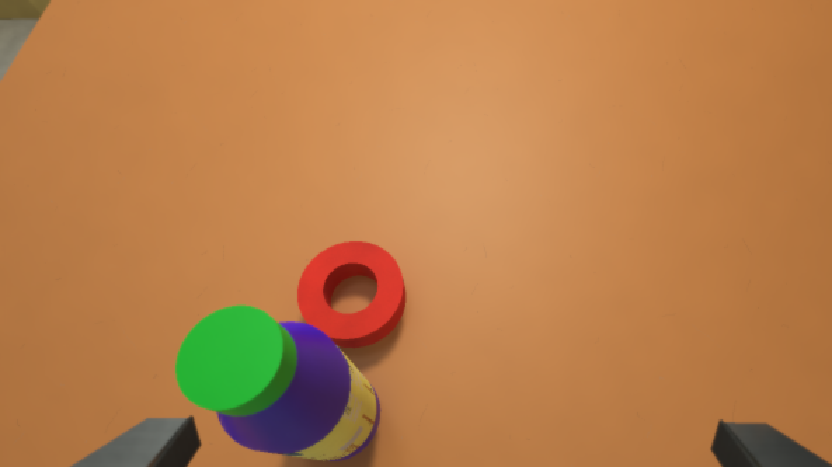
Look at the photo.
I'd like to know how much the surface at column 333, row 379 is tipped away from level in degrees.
69
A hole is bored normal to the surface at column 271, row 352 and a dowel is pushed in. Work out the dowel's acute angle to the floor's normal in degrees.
0
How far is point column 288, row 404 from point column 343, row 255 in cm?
13.7
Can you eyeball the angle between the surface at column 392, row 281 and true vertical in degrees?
90
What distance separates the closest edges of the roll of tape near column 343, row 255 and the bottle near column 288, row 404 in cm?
1.4
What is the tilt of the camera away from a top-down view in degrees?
30
